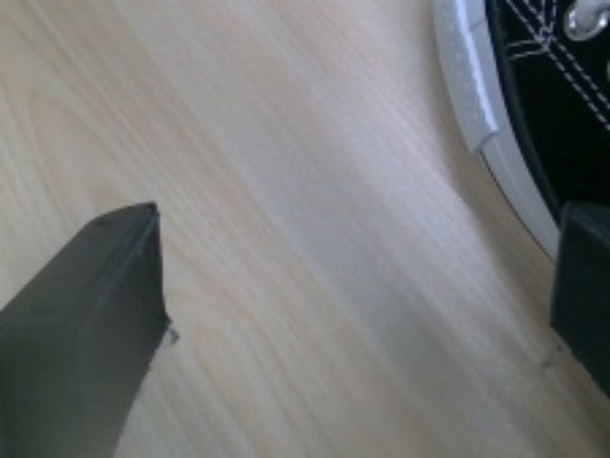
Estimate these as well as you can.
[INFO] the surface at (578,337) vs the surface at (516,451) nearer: surface at (578,337)
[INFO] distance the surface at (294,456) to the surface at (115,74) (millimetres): 127
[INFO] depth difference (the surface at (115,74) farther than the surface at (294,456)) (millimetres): 30
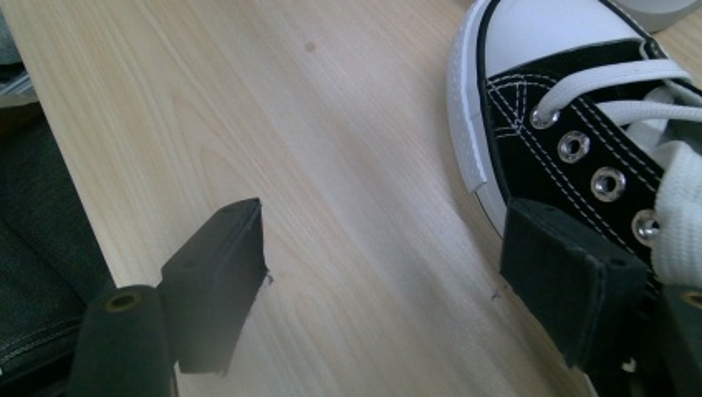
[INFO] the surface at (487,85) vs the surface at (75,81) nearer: surface at (487,85)
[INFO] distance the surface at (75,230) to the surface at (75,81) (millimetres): 133
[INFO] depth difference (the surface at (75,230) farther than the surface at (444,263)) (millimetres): 129
